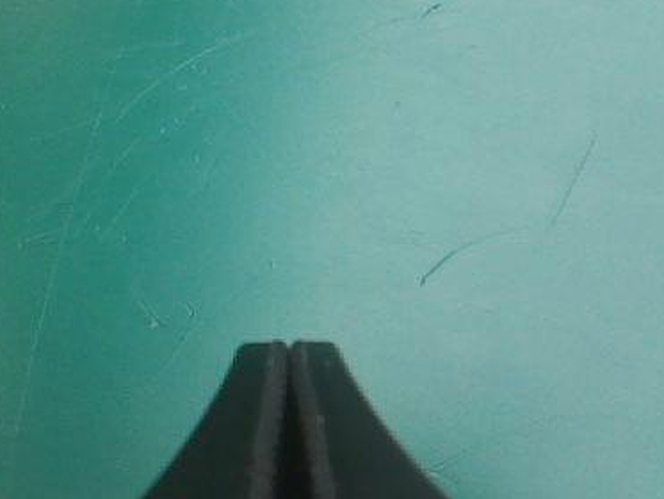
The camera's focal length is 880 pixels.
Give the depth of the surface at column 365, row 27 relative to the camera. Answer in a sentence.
The depth of the surface at column 365, row 27 is 266 millimeters.

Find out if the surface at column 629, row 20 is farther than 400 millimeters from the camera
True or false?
False.

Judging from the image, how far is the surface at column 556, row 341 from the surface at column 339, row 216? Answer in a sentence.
distance from the surface at column 556, row 341 to the surface at column 339, row 216 is roughly 67 millimeters

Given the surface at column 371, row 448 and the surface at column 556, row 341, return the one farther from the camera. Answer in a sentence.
Depth comparison of the surface at column 371, row 448 and the surface at column 556, row 341: the farther is the surface at column 556, row 341.

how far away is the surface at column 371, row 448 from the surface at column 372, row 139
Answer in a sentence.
The distance separating the surface at column 372, row 139 and the surface at column 371, row 448 is roughly 174 millimeters.

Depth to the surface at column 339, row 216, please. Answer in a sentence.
The range from the camera to the surface at column 339, row 216 is 253 millimeters.

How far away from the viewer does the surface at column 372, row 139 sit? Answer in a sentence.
Seen from the camera, the surface at column 372, row 139 lies at a depth of 257 millimeters.

